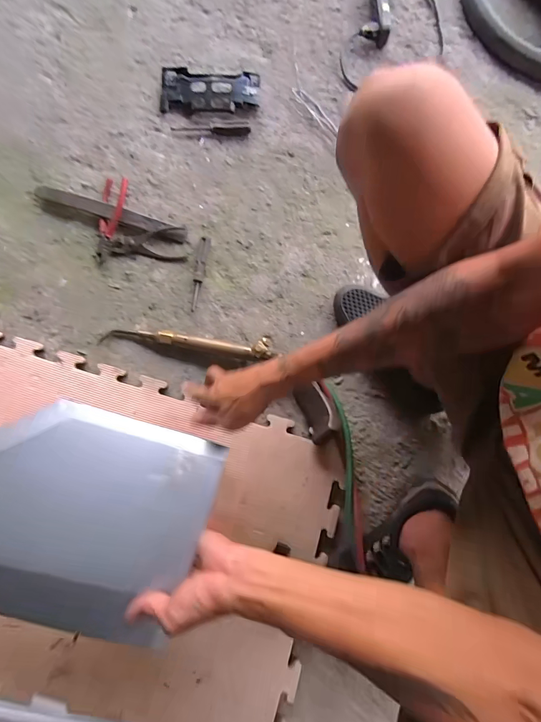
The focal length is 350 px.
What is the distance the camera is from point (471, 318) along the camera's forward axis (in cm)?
29.1

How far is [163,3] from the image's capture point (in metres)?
0.756

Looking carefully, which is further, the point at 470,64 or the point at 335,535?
the point at 470,64

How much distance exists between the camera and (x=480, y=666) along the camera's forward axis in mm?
253

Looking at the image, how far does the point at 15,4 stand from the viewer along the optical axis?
76.5 cm

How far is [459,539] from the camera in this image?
388 mm

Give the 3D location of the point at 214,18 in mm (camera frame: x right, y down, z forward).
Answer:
(-124, -776, 754)

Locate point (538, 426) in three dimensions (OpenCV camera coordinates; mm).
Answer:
(238, 56, 307)

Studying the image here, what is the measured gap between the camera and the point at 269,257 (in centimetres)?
68.5

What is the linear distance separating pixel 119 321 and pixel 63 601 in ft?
1.454

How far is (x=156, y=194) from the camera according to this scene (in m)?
0.706

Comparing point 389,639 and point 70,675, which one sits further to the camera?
point 70,675

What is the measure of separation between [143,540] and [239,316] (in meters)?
0.398

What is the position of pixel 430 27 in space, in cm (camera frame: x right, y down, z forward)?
(37.2, -77.5, 76.0)

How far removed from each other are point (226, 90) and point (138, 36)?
261 mm

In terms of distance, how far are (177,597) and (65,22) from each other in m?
1.126

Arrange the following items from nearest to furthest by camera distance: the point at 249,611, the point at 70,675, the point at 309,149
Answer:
1. the point at 249,611
2. the point at 70,675
3. the point at 309,149

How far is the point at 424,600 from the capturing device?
0.297m

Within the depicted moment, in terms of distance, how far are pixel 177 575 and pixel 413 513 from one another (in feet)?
1.154

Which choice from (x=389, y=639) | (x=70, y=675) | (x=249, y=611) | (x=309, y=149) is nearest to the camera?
(x=389, y=639)

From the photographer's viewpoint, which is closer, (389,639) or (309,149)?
(389,639)

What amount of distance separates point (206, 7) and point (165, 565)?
108.8cm

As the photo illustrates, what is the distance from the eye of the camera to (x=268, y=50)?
741 millimetres
